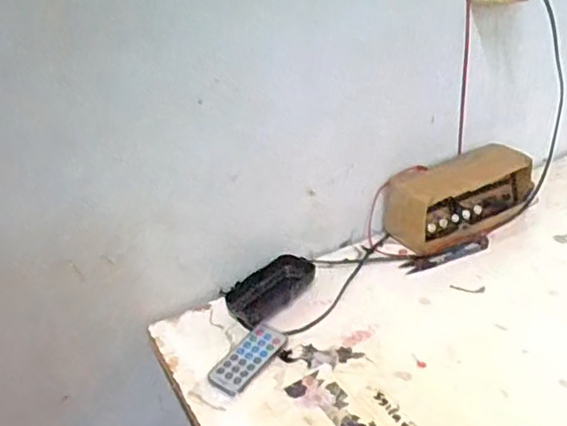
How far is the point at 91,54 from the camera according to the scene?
470 mm

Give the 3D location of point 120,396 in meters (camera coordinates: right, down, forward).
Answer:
(-0.181, 0.204, 0.661)

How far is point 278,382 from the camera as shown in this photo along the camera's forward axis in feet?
1.820

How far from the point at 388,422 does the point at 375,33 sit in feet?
1.301

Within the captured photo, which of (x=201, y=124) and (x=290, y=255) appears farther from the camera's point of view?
(x=290, y=255)

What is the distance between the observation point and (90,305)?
60.1 cm

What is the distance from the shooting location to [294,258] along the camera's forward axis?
0.677 m

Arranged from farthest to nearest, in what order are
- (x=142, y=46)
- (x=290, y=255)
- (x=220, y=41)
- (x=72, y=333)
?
(x=290, y=255)
(x=72, y=333)
(x=220, y=41)
(x=142, y=46)

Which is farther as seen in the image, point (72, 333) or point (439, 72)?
point (439, 72)

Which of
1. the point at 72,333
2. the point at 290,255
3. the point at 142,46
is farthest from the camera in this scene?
the point at 290,255

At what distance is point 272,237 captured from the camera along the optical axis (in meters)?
0.678

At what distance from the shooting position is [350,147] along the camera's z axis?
2.248 ft

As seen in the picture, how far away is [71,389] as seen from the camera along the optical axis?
0.632 m

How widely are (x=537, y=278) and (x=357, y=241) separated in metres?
0.207

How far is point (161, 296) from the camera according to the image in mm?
633

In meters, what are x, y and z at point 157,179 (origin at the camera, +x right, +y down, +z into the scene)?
(-0.123, -0.032, 0.579)

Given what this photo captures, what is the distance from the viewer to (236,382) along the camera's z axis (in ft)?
1.821

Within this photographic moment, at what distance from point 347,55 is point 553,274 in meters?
0.328

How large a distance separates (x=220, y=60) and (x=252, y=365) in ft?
0.951

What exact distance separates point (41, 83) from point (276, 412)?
33.8 centimetres

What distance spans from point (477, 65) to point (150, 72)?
1.362ft

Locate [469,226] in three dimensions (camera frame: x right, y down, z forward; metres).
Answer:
(0.226, 0.016, 0.722)

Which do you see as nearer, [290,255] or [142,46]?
[142,46]
